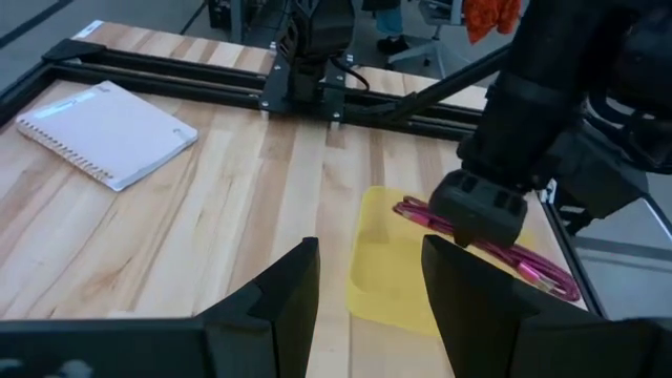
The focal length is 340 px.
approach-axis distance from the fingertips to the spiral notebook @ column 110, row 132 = 332 millimetres
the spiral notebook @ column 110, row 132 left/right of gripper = left
